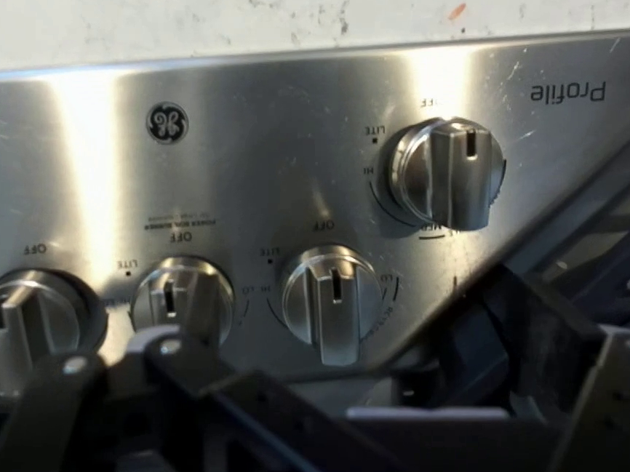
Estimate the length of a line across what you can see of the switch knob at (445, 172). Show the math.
Physical size ≈ 3.9 cm
Edge pixels: (429, 221), (463, 119)
Size in pixels = sqrt((463 - 429)^2 + (221 - 119)^2) = 108 px
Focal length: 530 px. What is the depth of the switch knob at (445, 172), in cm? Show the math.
Depth = focal length * physical size / size in pixels = 530 * 3.9 / 108 = 19.1 cm
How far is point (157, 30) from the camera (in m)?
0.213
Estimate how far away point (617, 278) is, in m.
0.210
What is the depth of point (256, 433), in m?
0.083
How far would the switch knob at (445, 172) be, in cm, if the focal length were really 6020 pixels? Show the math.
Depth = focal length * physical size / size in pixels = 6020 * 3.9 / 108 = 217.4 cm
